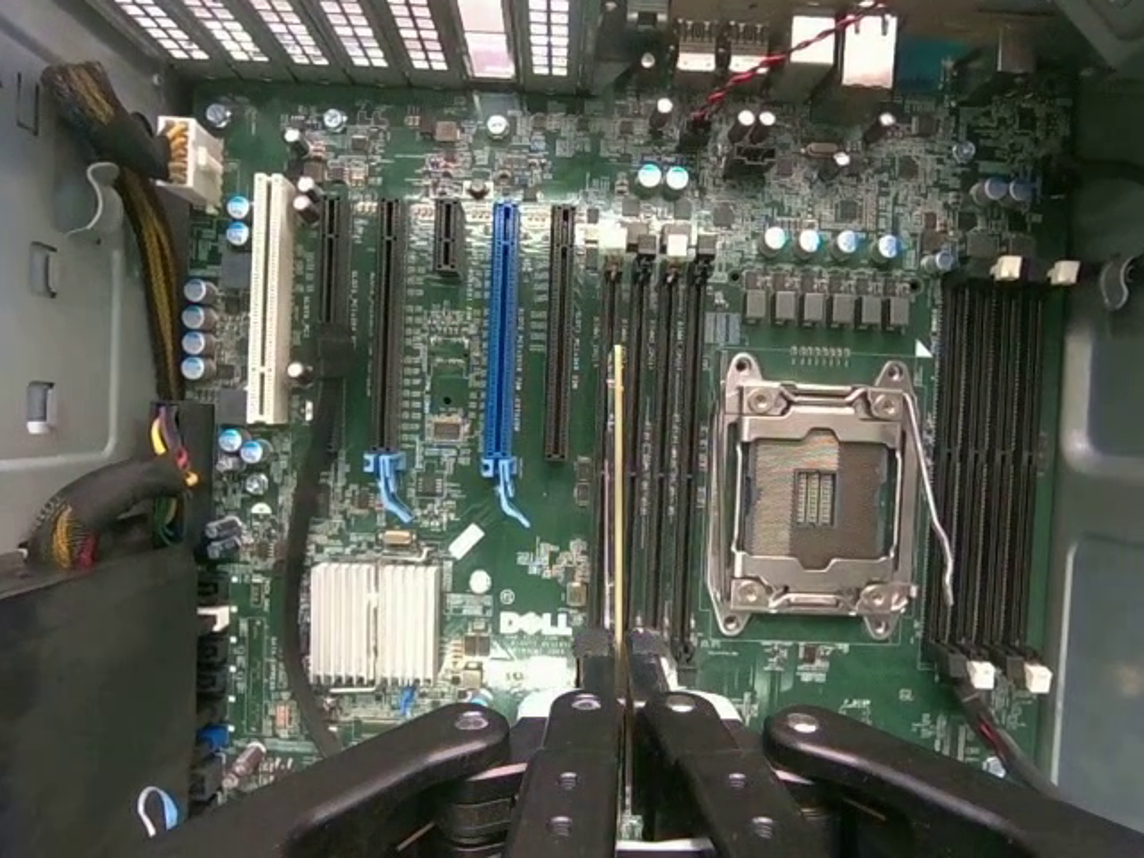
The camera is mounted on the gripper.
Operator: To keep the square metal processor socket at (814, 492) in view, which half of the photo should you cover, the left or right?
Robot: Left
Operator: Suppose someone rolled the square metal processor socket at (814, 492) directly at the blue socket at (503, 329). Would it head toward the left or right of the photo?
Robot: Left
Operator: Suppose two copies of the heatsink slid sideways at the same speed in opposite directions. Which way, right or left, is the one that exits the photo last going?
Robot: Right
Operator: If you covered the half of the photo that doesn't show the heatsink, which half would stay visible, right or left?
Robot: Left
